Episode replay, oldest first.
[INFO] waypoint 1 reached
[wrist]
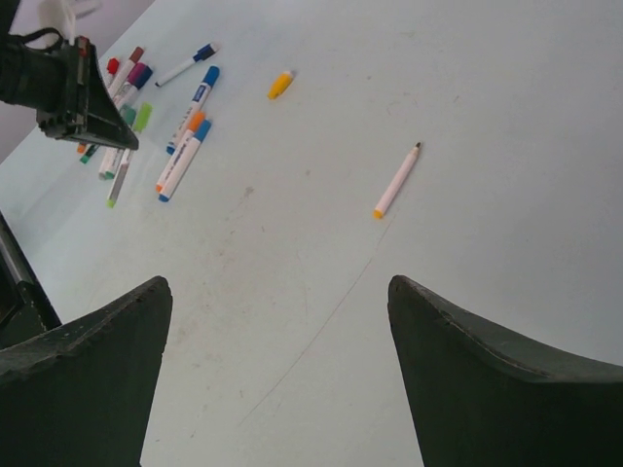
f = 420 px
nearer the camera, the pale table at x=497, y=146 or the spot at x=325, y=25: the pale table at x=497, y=146
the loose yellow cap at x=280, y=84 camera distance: 20.4 inches
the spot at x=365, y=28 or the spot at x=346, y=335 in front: the spot at x=346, y=335
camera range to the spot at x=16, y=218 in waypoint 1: 24.4 inches
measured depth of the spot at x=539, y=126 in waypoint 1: 15.2 inches
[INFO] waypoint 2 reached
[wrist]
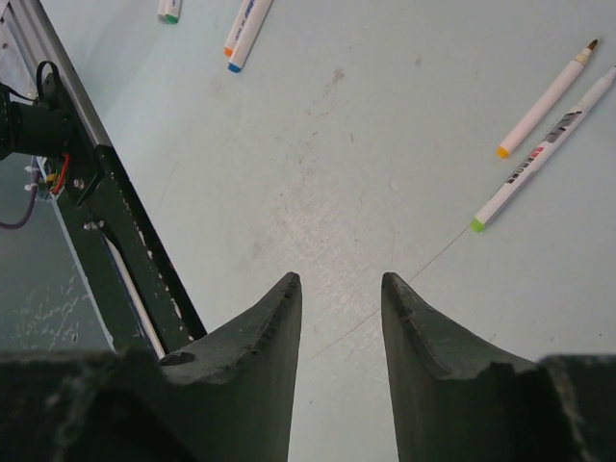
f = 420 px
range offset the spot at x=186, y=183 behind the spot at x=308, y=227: 3.7 inches
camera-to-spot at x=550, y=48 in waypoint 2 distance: 10.1 inches
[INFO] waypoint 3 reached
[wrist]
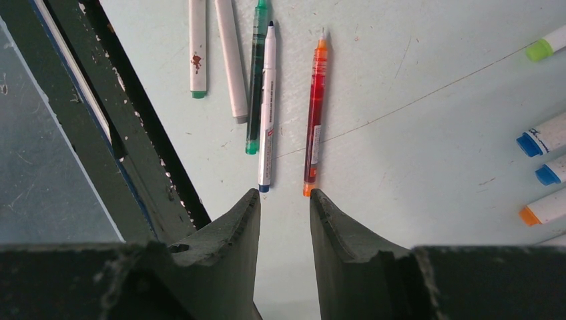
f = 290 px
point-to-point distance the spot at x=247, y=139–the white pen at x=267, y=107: 1.3 inches
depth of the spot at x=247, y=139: 9.3 inches
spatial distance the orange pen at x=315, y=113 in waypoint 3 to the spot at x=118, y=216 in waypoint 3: 10.9 inches
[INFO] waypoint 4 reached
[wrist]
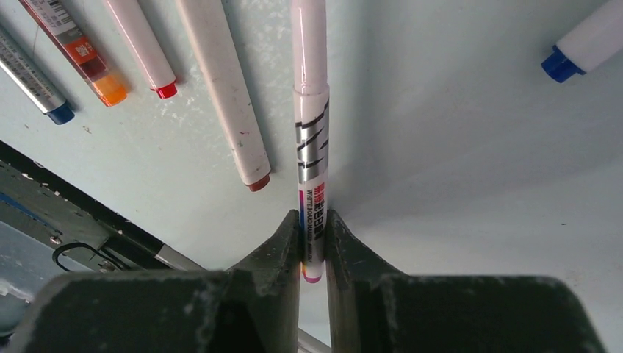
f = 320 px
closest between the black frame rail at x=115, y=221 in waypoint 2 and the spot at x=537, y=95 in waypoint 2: the spot at x=537, y=95 in waypoint 2
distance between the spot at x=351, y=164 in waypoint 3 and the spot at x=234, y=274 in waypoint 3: 5.7 inches
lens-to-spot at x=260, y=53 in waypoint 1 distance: 22.6 inches
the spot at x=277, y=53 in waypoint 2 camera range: 15.3 inches
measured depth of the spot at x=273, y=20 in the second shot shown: 15.5 inches
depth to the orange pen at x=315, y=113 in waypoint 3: 8.1 inches
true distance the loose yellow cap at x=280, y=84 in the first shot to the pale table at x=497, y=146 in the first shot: 10.4 inches
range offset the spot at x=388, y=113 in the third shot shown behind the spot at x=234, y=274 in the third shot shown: 4.2 inches
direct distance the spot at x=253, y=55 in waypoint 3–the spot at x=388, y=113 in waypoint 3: 4.1 inches
